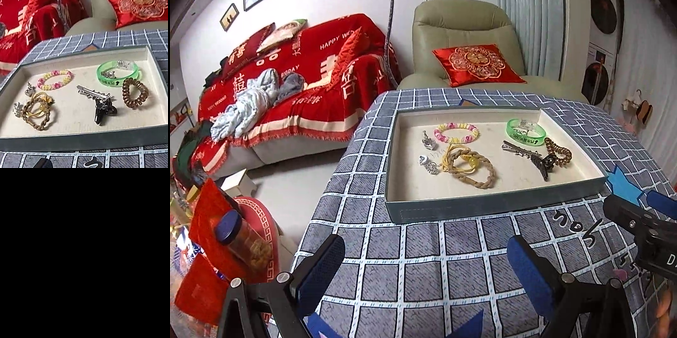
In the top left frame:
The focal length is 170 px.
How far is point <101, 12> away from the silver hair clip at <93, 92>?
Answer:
About 103.6 cm.
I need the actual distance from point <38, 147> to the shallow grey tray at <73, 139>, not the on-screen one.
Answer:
About 5.5 cm.
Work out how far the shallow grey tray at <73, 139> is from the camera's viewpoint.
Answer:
About 18.6 cm.
